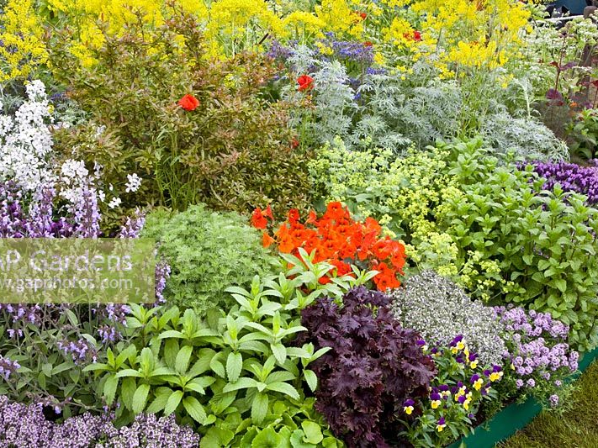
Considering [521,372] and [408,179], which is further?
[408,179]

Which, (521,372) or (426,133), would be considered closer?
(521,372)

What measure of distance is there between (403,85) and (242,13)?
5.24 feet

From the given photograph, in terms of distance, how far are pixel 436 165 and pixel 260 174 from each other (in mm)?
1220

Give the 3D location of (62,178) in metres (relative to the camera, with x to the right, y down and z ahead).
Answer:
(-1.18, -0.23, 3.20)

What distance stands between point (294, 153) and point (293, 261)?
1299mm

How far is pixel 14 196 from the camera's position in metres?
3.42

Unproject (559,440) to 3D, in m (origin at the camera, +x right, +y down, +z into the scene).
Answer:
(1.37, 1.13, 3.41)

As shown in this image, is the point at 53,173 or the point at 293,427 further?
the point at 53,173

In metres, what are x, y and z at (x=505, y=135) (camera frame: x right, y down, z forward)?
(1.67, -0.72, 5.26)

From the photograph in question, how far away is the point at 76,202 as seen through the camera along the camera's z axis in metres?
2.96

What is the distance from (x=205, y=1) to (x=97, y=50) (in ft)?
8.70

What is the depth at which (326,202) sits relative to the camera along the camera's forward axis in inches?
163

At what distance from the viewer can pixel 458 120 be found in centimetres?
531

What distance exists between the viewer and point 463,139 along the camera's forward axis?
15.9ft

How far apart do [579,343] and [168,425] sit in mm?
2492

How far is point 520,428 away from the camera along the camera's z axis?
135 inches

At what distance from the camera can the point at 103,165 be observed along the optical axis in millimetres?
3348

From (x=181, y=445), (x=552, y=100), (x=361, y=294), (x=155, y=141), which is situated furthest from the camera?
(x=552, y=100)

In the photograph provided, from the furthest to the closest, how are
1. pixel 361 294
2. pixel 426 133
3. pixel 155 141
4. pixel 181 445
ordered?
pixel 426 133, pixel 155 141, pixel 361 294, pixel 181 445

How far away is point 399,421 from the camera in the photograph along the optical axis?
2870 mm

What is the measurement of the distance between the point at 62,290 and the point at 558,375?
8.33ft

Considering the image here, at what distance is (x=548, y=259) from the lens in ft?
12.4
